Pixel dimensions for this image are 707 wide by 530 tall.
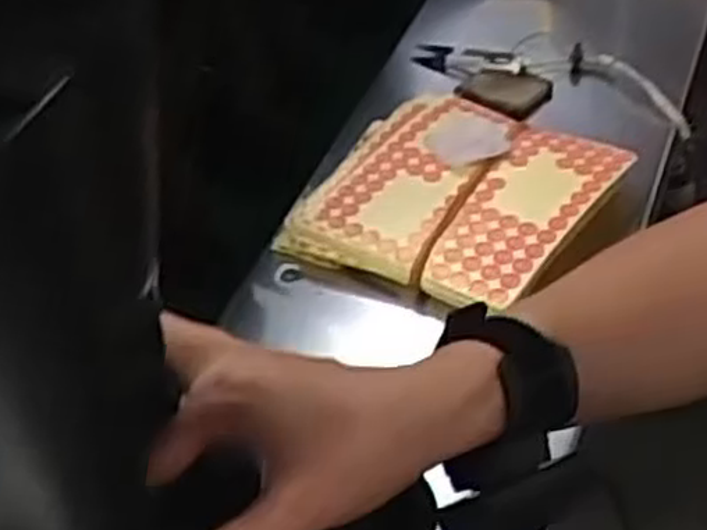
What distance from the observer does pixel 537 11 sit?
1.883 meters

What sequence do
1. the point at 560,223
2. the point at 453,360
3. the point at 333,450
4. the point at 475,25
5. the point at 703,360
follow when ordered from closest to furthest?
the point at 333,450, the point at 453,360, the point at 703,360, the point at 560,223, the point at 475,25

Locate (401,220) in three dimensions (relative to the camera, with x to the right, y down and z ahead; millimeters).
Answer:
(32, -30, 698)

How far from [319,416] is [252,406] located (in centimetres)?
2.4

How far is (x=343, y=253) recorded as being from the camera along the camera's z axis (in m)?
0.688

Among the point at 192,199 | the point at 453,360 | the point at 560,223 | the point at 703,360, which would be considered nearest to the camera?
the point at 453,360

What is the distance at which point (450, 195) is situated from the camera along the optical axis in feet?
2.284

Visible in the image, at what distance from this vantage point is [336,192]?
2.353 feet

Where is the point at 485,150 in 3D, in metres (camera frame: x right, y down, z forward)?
(0.092, -0.080, 0.736)

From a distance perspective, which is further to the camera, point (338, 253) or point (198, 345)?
point (338, 253)

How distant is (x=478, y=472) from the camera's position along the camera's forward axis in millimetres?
419

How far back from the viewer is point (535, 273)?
644 mm

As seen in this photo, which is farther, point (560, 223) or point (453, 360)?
point (560, 223)

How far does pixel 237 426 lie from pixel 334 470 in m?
0.039

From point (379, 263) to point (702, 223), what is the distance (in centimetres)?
24.2

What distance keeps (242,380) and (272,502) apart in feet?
0.150

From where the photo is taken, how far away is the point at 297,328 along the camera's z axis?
718 millimetres

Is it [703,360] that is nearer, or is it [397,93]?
[703,360]

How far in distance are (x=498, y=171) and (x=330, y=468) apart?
38.5cm

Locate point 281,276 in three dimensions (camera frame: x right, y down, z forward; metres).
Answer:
(-0.049, 0.008, 0.719)

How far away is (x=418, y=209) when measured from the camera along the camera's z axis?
704 mm

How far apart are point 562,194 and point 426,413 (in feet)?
1.136

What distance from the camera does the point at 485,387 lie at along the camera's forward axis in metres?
0.394
